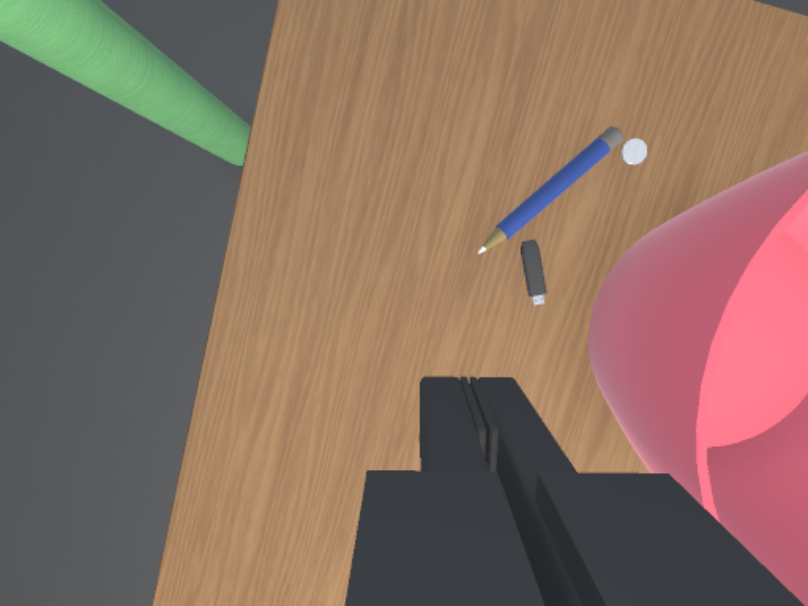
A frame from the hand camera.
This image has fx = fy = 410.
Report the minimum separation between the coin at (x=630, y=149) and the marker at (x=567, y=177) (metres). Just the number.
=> 0.006
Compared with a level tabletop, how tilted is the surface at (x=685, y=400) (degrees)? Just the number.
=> 85
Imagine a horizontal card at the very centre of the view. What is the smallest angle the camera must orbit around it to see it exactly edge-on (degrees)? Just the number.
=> 83
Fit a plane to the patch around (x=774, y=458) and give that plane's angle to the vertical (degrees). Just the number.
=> 14
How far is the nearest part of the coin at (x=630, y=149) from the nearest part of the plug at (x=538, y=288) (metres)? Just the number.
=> 0.086
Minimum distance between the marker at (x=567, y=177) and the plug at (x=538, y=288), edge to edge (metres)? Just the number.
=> 0.009
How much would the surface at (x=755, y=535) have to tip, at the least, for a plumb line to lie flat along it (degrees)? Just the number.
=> 11
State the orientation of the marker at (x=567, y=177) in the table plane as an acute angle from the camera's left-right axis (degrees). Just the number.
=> 41
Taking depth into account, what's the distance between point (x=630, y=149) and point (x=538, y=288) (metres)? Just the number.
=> 0.119
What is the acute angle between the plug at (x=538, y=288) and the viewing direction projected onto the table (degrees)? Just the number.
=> 11
